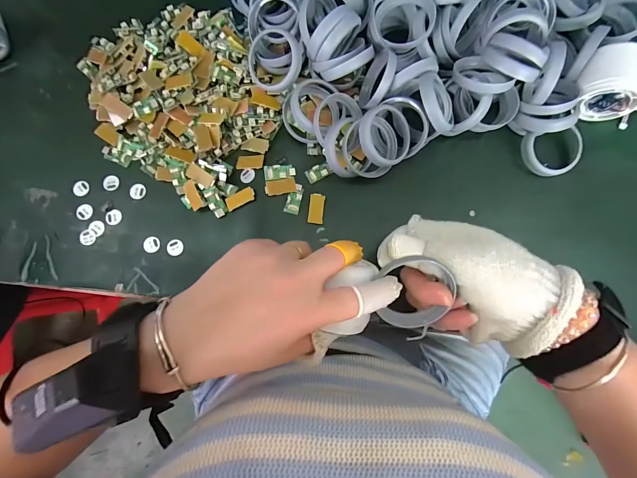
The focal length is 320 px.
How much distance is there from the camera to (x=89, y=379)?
148 millimetres

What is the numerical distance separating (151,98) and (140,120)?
27mm

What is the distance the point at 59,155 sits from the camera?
0.363 meters

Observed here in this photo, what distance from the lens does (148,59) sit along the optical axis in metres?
0.363

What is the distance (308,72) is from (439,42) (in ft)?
0.460

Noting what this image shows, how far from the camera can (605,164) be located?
1.166ft

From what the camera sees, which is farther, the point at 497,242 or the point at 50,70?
the point at 50,70

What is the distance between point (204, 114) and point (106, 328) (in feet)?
0.821

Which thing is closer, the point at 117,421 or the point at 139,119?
the point at 117,421

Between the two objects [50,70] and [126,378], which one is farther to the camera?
[50,70]

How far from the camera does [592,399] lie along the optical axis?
8.96 inches

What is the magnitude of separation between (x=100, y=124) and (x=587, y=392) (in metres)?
0.524

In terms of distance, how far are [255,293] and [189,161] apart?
0.694ft

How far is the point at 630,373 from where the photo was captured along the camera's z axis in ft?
0.716

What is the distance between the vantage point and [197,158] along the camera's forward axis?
34.5 cm

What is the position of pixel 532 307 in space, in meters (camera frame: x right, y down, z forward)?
(0.141, 0.045, 0.211)

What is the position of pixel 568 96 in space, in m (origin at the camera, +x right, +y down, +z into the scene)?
(0.258, -0.147, 0.330)

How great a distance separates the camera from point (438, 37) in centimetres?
33.3

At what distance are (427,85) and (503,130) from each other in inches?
4.64

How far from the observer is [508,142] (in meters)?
0.350

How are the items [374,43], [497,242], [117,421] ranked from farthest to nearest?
1. [374,43]
2. [497,242]
3. [117,421]

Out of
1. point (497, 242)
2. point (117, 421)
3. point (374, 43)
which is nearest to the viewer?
point (117, 421)

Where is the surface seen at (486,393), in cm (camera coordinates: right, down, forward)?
(24.3, 22.2, 46.1)
